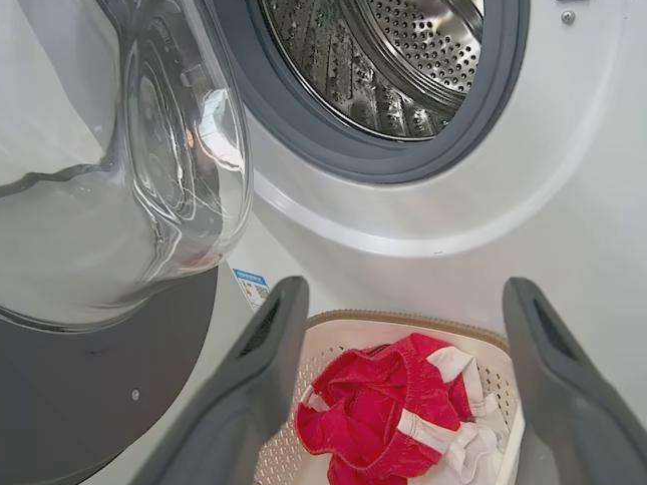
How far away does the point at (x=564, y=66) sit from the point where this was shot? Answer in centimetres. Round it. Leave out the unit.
32
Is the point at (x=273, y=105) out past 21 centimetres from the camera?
yes
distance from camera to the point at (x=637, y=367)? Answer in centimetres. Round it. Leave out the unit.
42
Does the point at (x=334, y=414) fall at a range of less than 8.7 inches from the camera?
no
